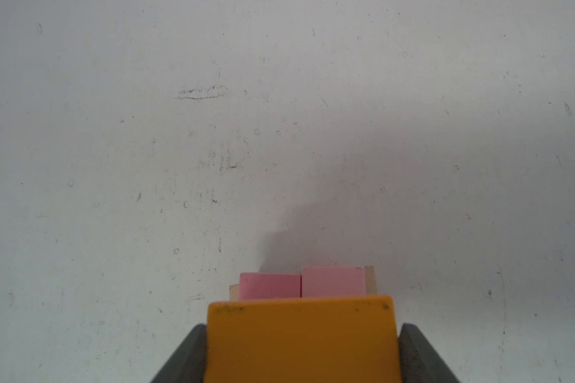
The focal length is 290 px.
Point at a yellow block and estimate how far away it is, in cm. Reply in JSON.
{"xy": [300, 354], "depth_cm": 8.2}
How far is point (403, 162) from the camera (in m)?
0.205
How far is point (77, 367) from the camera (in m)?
0.180
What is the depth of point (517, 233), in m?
0.191
